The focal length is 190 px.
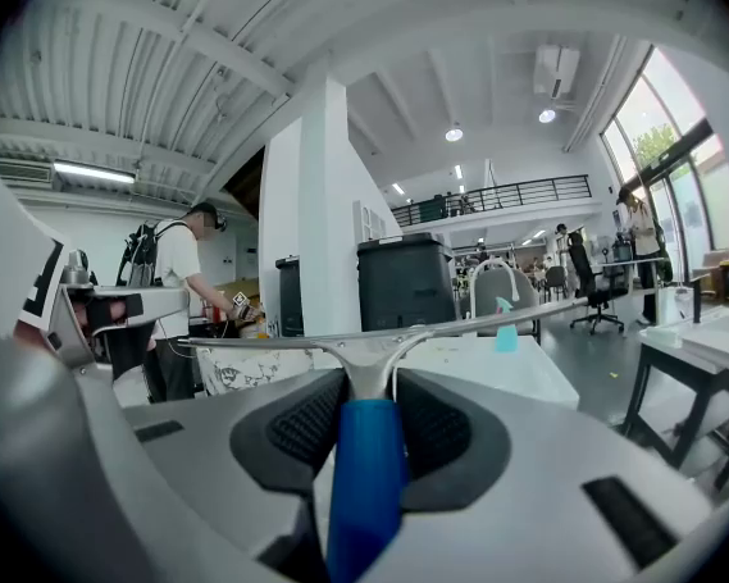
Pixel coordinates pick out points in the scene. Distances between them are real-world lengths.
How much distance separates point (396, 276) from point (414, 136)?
6409mm

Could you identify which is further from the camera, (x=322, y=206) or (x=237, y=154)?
(x=237, y=154)

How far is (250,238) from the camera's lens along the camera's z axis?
3.768m

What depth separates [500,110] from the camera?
326.4 centimetres

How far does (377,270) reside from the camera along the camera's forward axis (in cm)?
108.4

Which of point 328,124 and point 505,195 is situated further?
point 505,195

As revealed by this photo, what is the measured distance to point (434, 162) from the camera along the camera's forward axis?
5069 mm

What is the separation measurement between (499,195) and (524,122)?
8.139ft

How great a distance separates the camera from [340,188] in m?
0.965

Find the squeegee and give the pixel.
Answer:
(363, 486)

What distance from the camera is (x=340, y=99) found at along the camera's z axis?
96.6 centimetres

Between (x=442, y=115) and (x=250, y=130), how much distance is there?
214.48 inches

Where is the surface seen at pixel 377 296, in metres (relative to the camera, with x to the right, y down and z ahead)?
(0.072, 0.030, 1.093)

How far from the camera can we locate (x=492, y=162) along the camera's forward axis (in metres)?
4.334

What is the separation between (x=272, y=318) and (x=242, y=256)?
9.486 feet

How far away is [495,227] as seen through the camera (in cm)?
489.1

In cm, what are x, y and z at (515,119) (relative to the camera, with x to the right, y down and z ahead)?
(435.0, -485.2, 337.2)
